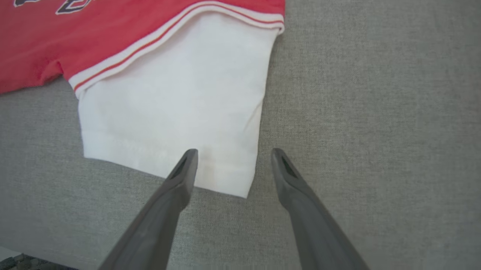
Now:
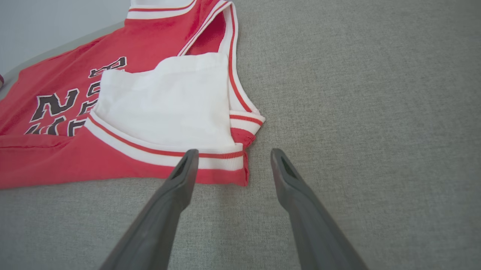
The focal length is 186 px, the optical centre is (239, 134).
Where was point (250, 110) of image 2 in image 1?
moved
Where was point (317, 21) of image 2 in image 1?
out of view
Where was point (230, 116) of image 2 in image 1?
moved
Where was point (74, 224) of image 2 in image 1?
[50, 171]
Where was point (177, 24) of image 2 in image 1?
out of view
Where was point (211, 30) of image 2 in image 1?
out of view
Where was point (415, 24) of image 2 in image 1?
out of view
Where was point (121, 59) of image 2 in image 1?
out of view
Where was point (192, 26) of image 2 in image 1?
out of view
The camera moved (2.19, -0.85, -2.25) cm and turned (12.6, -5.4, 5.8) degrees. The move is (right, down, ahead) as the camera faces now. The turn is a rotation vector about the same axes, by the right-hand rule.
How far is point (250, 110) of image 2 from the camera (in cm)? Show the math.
Match in image 1: it moved, so can't triangulate
Depth by eye ~ 14.5 cm
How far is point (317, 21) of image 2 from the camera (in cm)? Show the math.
Match in image 1: out of view, so can't triangulate
Depth by eye ~ 19.0 cm
